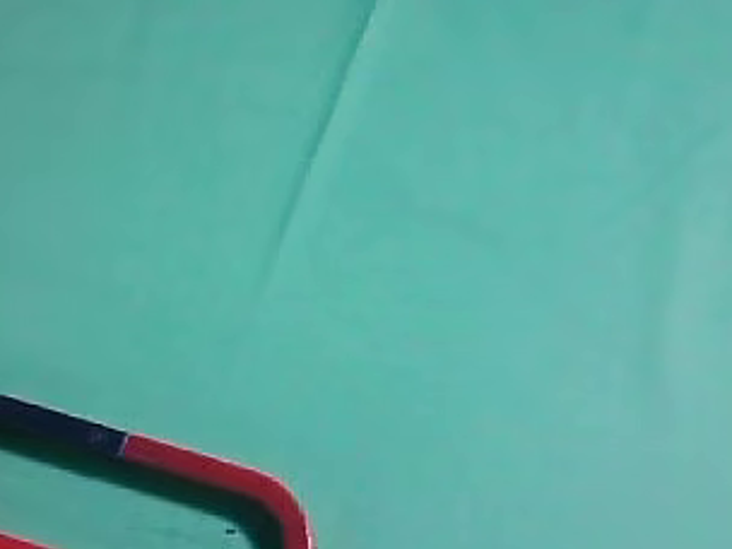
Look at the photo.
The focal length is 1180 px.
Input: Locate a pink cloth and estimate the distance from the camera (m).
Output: Not visible.
Input: what is distance of the cloth near (352, 87) to the camera
(Unit: m)
Output: 0.546
Input: From where this photo was taken, how far away is the surface at (95, 538)? (Unit: m)
Output: 0.487
Input: Estimate the camera's range to the surface at (282, 437). (Unit: m)
Output: 0.496
